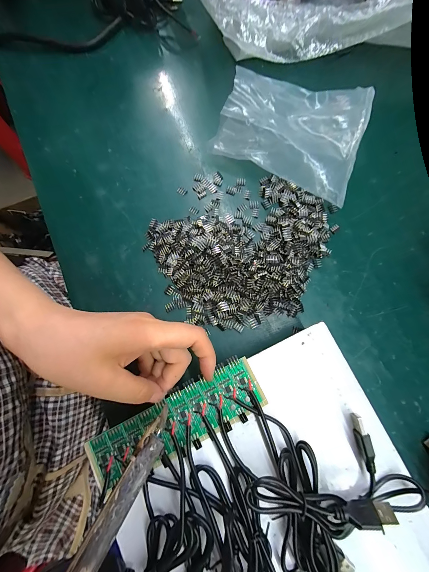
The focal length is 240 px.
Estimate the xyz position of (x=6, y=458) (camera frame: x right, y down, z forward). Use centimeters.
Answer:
(-14.6, 12.1, 16.5)

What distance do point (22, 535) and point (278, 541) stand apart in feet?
0.85

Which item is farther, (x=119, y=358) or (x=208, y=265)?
(x=208, y=265)

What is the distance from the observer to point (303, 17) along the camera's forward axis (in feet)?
0.84

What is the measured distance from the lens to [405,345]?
23.8cm

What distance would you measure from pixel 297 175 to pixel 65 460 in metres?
0.41

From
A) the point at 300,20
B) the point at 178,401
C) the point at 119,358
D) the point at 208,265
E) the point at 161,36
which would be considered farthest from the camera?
the point at 161,36

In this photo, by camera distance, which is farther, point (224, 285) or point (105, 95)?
point (105, 95)

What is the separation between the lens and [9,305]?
164 mm

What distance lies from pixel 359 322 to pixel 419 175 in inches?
7.52

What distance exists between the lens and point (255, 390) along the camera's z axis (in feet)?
0.64

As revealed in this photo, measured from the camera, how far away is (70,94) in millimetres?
279

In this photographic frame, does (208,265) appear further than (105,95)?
No

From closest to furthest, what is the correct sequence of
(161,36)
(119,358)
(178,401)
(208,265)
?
(119,358), (178,401), (208,265), (161,36)

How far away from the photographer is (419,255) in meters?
0.25

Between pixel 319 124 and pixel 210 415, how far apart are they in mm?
307

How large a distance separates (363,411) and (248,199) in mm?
226

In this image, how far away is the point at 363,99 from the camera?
0.827ft

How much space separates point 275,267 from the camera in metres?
0.23

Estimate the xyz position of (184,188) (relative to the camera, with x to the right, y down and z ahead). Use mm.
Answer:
(-33, -107, 260)

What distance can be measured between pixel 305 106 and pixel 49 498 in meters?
0.51

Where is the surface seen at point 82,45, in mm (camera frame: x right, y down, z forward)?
(-156, -284, 280)

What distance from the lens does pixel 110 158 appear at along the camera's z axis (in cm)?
26.7
